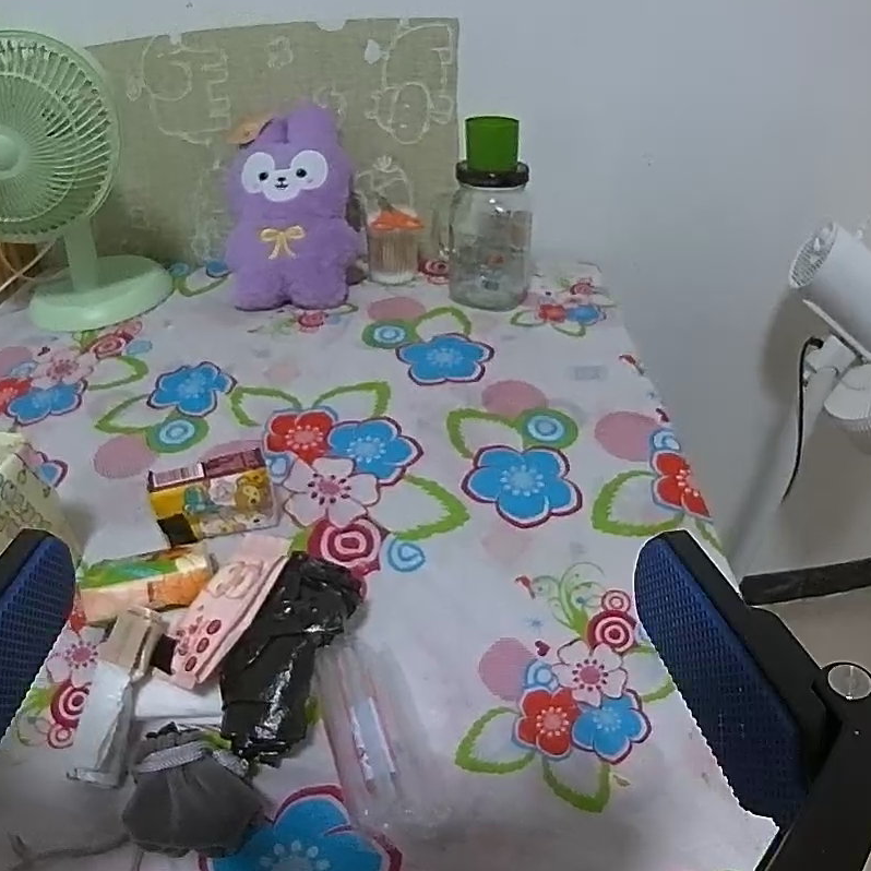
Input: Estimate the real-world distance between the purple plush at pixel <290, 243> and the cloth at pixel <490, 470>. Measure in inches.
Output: 12.9 inches
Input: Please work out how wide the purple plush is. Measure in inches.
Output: 4.8 inches
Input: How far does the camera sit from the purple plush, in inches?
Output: 26.3 inches
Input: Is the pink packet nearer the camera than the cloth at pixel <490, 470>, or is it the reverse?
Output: the pink packet
